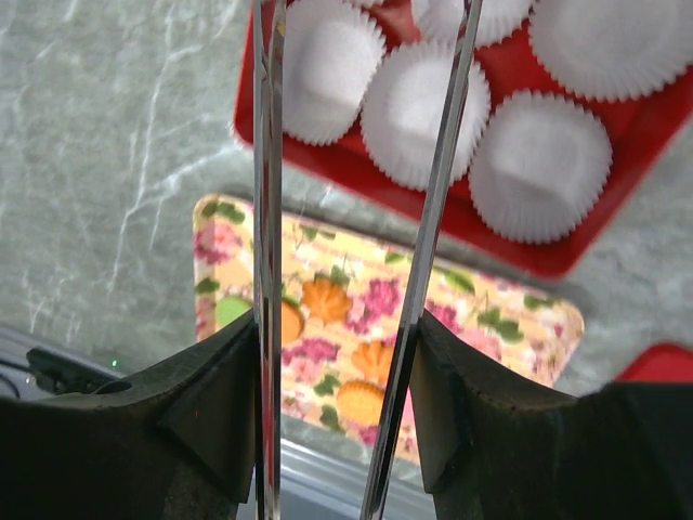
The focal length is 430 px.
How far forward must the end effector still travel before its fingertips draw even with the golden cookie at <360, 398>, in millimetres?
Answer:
64 millimetres ahead.
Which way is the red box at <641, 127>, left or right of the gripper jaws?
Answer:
From what I can see, right.
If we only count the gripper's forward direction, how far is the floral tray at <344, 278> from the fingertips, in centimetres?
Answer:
Around 11.9 centimetres to go.
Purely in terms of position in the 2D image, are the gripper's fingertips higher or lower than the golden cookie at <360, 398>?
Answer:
The gripper's fingertips are higher in the 2D image.
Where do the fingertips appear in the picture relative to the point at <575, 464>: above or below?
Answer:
In the picture, the fingertips are above the point at <575, 464>.
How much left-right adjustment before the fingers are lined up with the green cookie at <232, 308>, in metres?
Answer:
It's 0.104 metres to the left.
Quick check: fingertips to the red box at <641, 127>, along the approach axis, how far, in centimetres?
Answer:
Around 10.0 centimetres forward.
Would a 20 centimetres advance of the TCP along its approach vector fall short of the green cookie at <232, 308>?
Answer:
no
